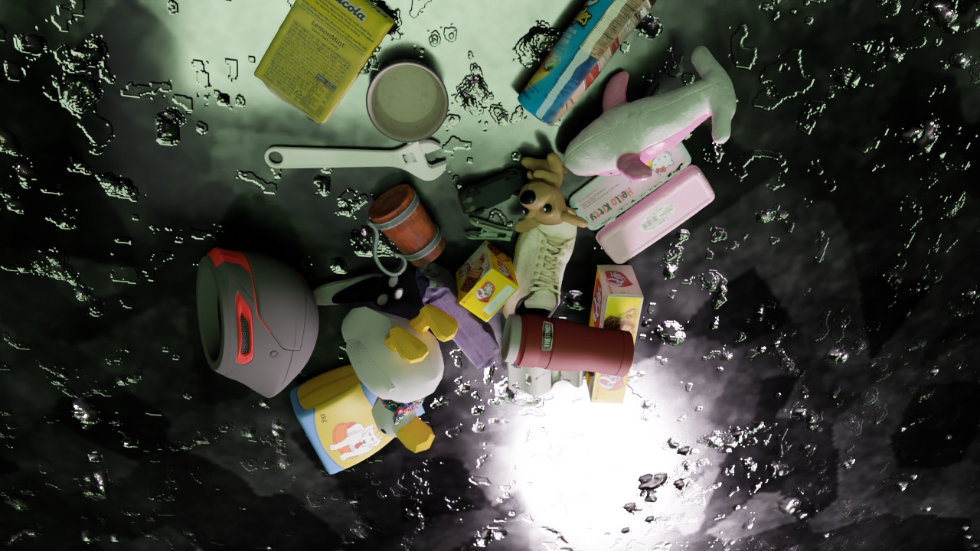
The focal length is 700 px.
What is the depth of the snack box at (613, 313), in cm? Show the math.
Edges: (622, 264), (602, 403)
Physical size ≈ 24.6 cm
Size in pixels = √((622 - 602)² + (403 - 264)²) = 140 px
Distance = focal length × physical size / size in pixels = 700 × 24.6 / 140 = 123.0 cm
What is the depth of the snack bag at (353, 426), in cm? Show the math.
Edges: (307, 438), (423, 400)
Physical size ≈ 22.1 cm
Size in pixels = √((423 - 307)² + (438 - 400)²) = 122 px
Distance = focal length × physical size / size in pixels = 700 × 22.1 / 122 = 126.8 cm
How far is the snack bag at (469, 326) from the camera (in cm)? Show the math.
Edges: (419, 267), (492, 366)
Physical size ≈ 20.9 cm
Size in pixels = √((492 - 419)² + (366 - 267)²) = 123 px
Distance = focal length × physical size / size in pixels = 700 × 20.9 / 123 = 118.9 cm
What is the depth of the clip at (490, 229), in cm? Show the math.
Edges: (466, 231), (511, 240)
Physical size ≈ 7.5 cm
Size in pixels = √((511 - 466)² + (240 - 231)²) = 46 px
Distance = focal length × physical size / size in pixels = 700 × 7.5 / 46 = 114.1 cm
